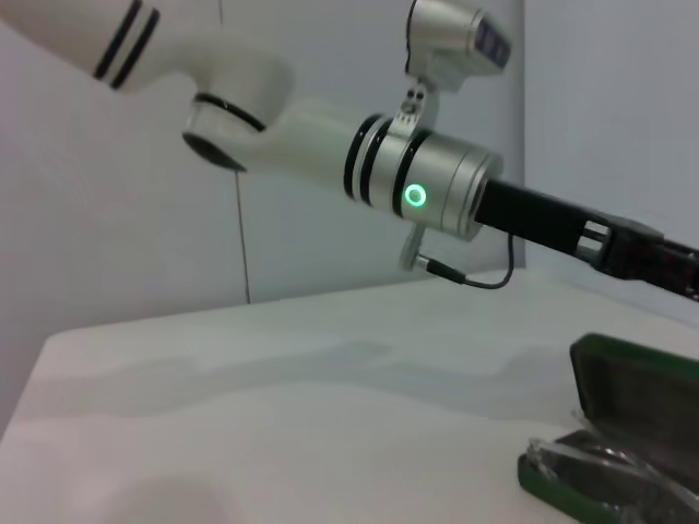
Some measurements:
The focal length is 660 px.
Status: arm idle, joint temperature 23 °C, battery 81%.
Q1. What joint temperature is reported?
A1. 23 °C

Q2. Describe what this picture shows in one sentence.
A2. A white and silver robot arm with a black attachment on its end reaches over a white table, where a dark green case sits in the lower right corner.

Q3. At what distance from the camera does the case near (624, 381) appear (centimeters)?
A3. 36.9

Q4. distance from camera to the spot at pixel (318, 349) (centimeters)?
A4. 63.7

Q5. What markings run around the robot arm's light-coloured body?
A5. Black bands

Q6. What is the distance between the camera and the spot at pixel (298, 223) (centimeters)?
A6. 83.1

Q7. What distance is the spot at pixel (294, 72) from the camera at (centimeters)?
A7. 78.5

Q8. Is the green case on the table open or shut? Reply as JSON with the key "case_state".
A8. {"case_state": "open"}

